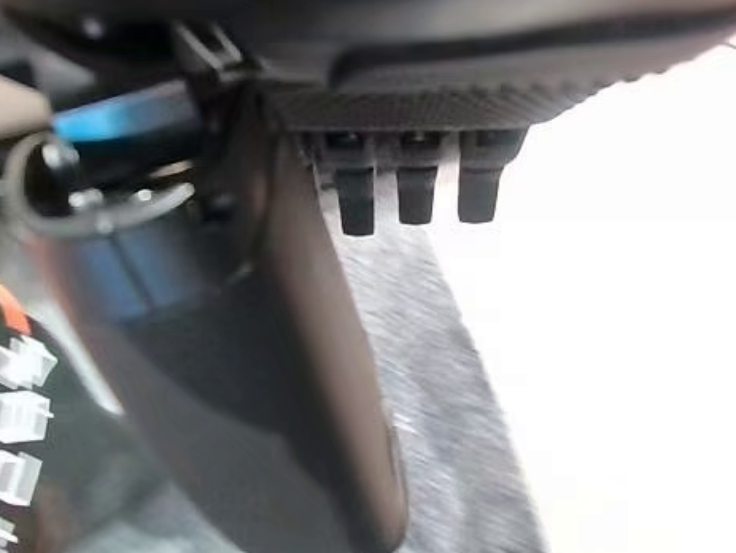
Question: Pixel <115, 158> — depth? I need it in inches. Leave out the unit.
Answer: 2.0

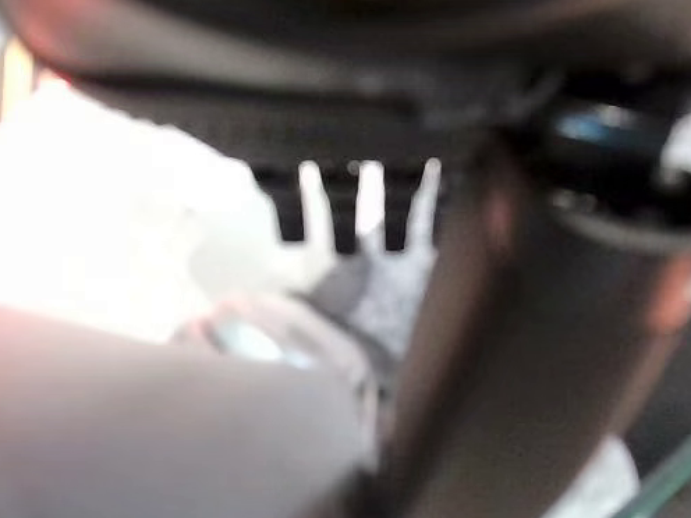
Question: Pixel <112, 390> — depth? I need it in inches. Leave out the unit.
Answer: 4.0

